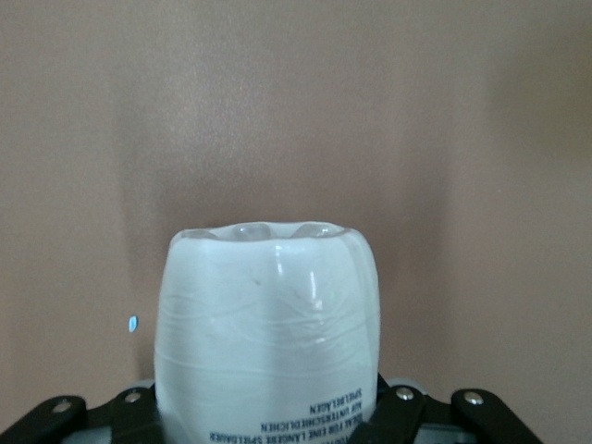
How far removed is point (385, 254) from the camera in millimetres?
163

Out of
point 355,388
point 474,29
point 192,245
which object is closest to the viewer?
point 355,388

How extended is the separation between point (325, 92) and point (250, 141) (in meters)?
0.039

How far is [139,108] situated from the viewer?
149 millimetres

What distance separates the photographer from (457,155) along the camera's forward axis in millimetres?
161

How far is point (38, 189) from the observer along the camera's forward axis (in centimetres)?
14.9

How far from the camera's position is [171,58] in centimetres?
14.8

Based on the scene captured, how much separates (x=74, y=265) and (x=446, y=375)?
0.177m

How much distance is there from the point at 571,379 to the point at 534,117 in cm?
13.0

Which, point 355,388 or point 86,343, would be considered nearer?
point 355,388

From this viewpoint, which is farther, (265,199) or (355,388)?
(265,199)

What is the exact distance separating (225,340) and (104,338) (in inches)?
2.96

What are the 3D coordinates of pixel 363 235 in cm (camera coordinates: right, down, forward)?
(3.0, 0.5, 16.2)

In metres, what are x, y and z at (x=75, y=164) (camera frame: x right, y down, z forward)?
(-0.094, -0.025, 0.149)

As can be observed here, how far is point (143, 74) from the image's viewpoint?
0.485 feet

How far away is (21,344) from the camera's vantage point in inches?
6.08

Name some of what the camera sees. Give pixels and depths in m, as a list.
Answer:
- can [269, 306]: 0.121 m

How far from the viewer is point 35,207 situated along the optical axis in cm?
15.0
